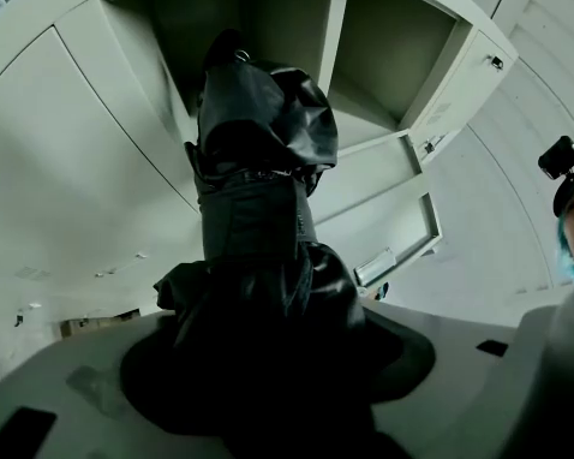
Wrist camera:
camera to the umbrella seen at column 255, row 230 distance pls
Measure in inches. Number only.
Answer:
4.0
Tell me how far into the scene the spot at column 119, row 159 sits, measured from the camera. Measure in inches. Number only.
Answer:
4.5
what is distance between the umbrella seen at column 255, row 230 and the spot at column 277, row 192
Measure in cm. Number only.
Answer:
2.5
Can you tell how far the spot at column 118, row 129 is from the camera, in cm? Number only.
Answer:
9.3
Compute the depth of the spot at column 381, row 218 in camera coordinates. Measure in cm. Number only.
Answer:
31.4
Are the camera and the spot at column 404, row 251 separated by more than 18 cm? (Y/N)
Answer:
Y.
